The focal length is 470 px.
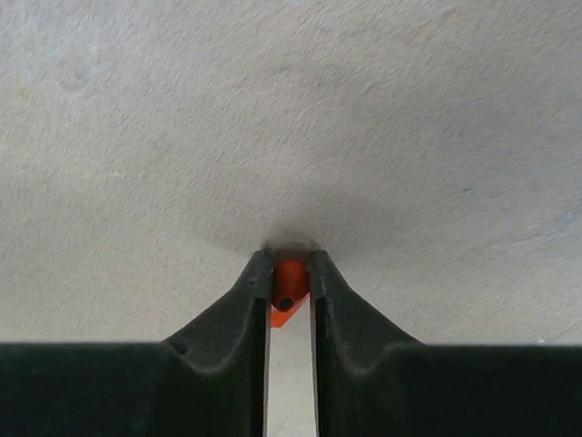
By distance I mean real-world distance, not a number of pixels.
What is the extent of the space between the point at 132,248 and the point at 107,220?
1.3 cm

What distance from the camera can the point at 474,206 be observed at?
137 mm

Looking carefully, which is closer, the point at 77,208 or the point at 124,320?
the point at 77,208

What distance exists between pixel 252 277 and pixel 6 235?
0.296ft

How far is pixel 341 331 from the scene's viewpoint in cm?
8.2

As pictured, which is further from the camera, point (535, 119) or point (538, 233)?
point (538, 233)

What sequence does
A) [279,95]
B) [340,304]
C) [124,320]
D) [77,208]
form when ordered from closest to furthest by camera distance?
[340,304]
[279,95]
[77,208]
[124,320]

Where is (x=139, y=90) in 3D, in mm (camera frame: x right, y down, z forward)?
(-39, -33, 119)

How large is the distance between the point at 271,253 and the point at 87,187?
0.195ft

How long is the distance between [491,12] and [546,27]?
0.014 meters

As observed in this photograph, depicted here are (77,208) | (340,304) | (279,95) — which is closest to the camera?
(340,304)

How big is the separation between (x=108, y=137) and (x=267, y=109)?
4.5 cm

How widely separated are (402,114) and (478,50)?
2.3cm

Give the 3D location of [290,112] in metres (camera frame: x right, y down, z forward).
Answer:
(0.000, -0.028, 0.121)

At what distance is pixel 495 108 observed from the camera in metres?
0.118

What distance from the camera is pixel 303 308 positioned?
0.548 ft

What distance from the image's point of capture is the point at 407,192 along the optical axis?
0.444 ft

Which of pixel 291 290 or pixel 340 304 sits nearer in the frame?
pixel 340 304

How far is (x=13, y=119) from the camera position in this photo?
0.125 metres

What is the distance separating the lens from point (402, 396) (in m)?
0.038

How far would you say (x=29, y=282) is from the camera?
16.4 centimetres

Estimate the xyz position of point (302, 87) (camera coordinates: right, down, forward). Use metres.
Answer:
(0.003, -0.033, 0.117)

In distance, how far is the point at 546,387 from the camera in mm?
32
